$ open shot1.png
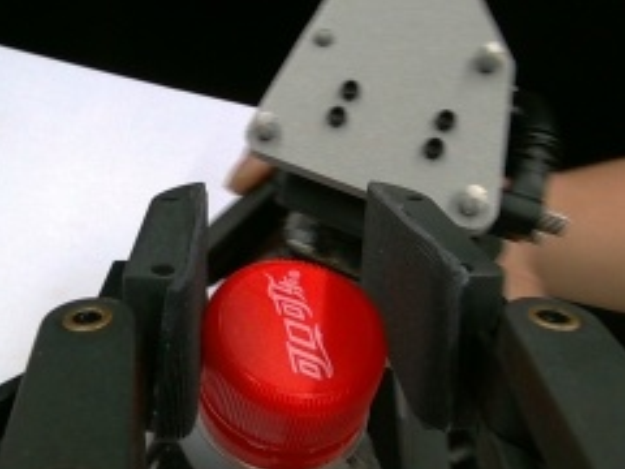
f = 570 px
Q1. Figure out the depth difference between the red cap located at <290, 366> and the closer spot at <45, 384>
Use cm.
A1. My estimate is 2.8 cm.

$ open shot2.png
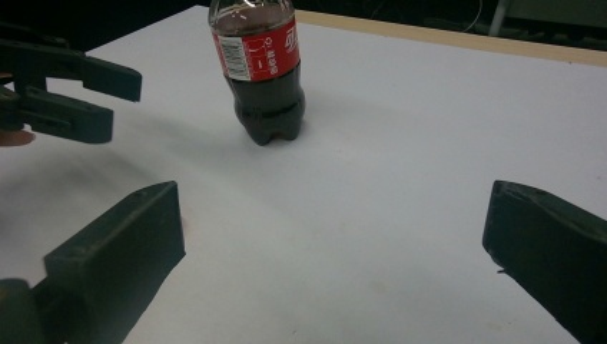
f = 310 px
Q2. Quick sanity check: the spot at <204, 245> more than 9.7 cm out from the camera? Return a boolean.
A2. True

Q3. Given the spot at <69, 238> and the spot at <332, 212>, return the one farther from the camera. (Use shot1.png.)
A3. The farther one is the spot at <69, 238>.

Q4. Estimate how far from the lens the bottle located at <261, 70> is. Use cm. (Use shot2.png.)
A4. Approximately 22.5 cm.

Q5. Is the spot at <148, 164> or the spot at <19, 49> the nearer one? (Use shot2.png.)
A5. The spot at <19, 49> is closer.

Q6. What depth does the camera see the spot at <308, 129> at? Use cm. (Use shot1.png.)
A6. Roughly 12.9 cm.

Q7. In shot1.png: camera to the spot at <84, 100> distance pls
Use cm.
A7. Looks like 47.6 cm.

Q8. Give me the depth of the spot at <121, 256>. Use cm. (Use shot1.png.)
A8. It's 36.7 cm away.

